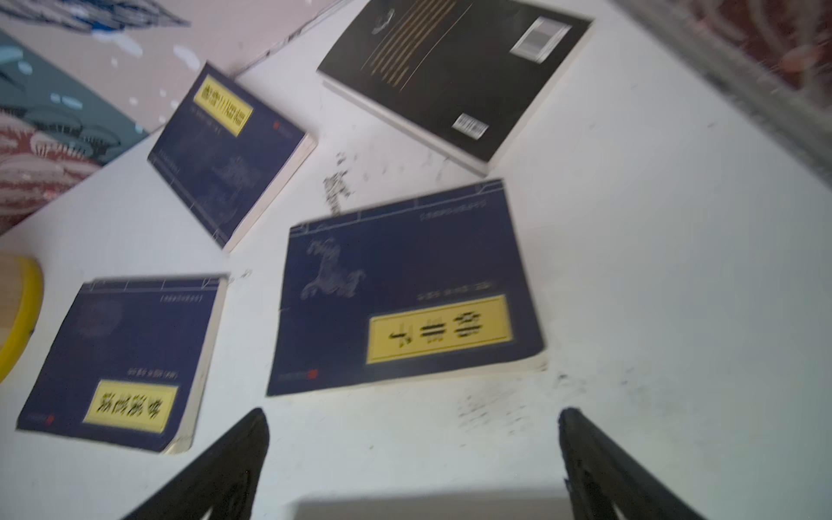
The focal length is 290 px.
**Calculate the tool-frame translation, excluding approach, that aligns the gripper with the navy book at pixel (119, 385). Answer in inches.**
It's 10.2in to the left and 4.7in down in the gripper's frame.

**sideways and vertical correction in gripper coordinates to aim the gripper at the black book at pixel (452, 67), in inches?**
You'd move 1.2in to the right and 4.4in up.

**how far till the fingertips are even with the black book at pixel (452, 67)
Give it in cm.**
23.4cm ahead.

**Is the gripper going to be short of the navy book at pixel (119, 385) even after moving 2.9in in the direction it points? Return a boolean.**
True

